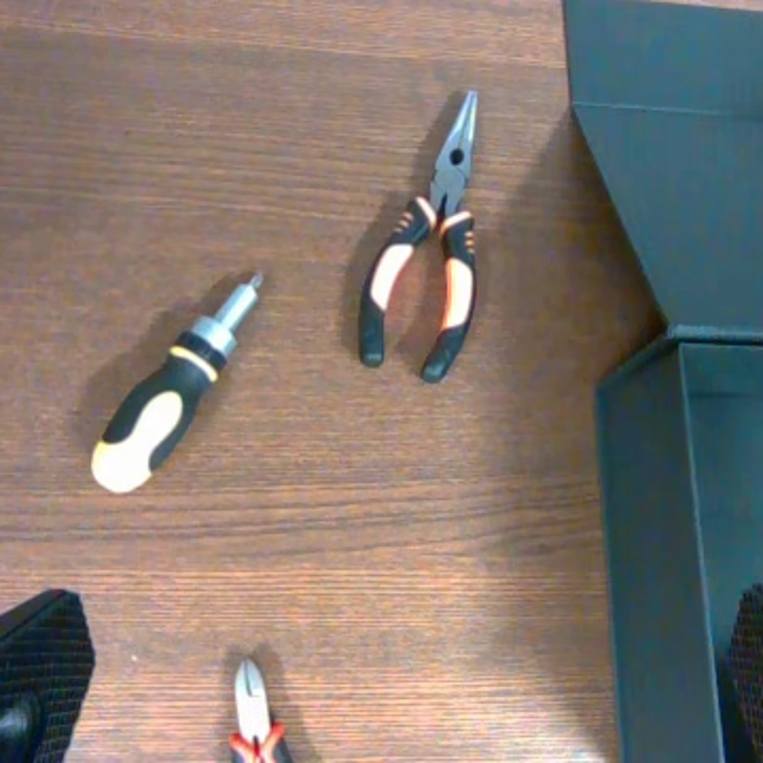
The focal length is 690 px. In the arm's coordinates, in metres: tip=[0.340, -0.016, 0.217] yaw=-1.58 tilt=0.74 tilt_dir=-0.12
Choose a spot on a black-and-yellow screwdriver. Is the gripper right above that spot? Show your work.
Black-and-yellow screwdriver: pixel (170, 393)
Going straight down, the gripper lands at: (359, 592)
Offset right in the image ~ -0.085 m
Offset up in the image ~ 0.082 m
Image right, in the arm's axes = (cos(yaw), sin(yaw)) = (cos(-1.58), sin(-1.58)) = (-0.009, -1.000)
Image up, in the arm's axes = (-sin(yaw), cos(yaw)) = (1.000, -0.009)
Move = offset right * image right + offset up * image up = -0.085 * (-0.009, -1.000) + 0.082 * (1.000, -0.009) = (0.083, 0.084) m
Target = tip + move = (0.340, -0.016) + (0.083, 0.084) = (0.423, 0.068) m
Length of the move = sqrt(0.083**2 + 0.084**2) = 0.118 m
Lined up (within 0.02 m)? 0.118 >= 0.02, so no
